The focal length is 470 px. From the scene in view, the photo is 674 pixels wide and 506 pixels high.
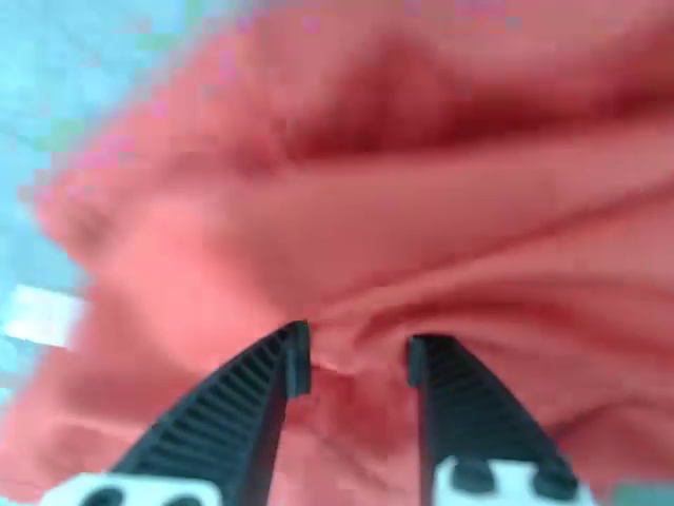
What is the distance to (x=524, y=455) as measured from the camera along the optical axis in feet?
0.265

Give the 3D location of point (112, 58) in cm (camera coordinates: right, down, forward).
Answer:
(-7.3, -6.4, 15.6)

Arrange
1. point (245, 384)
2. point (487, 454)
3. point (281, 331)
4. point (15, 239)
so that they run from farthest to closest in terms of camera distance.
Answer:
point (15, 239)
point (281, 331)
point (245, 384)
point (487, 454)

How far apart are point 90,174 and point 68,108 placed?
23mm

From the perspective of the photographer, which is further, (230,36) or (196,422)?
(230,36)

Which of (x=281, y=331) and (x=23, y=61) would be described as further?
(x=23, y=61)

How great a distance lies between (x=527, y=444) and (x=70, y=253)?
153mm

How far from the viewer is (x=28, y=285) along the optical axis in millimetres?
175

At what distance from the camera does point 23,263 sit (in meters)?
0.174

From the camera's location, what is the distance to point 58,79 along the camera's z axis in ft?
0.522

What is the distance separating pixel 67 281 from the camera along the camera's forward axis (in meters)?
0.167

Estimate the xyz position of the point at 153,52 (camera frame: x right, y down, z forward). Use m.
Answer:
(-0.059, -0.065, 0.154)

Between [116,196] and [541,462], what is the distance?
0.458ft

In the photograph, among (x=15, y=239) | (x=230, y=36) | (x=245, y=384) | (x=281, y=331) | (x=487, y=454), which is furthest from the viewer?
(x=15, y=239)

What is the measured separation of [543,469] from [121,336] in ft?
0.446

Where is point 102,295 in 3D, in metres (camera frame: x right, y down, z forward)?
(-0.078, 0.014, 0.159)

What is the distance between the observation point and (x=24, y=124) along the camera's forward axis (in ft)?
0.537

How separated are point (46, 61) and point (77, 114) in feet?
0.063

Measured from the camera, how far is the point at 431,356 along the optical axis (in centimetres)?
11.5

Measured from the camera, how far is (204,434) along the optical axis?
89mm

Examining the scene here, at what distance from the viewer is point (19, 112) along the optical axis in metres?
0.163

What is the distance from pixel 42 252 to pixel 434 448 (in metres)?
0.155
